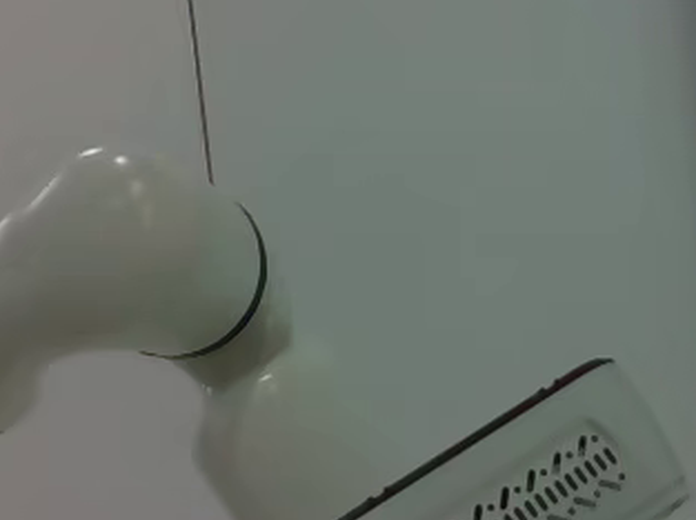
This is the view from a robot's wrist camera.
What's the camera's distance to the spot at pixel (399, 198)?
86.9 centimeters
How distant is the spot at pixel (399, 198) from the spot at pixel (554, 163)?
11.0 centimeters
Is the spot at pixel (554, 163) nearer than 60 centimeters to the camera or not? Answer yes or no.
No
